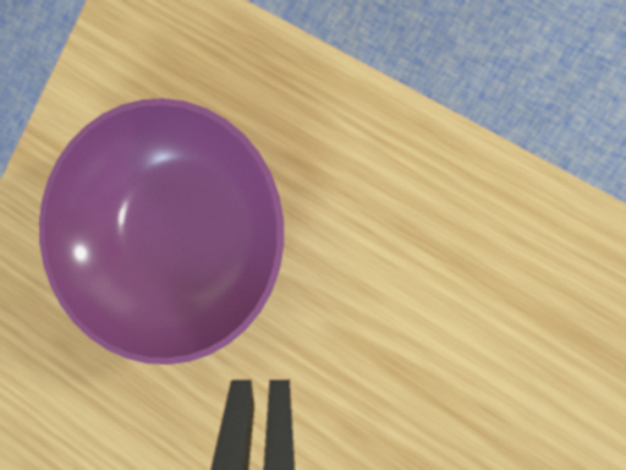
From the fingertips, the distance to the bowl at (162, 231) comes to 14.2 centimetres.
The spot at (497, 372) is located 13.8 centimetres from the end effector's fingertips.
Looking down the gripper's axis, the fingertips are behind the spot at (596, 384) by 5.4 centimetres.
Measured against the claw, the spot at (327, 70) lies right.
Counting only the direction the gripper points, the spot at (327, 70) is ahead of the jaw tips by 15.5 centimetres.
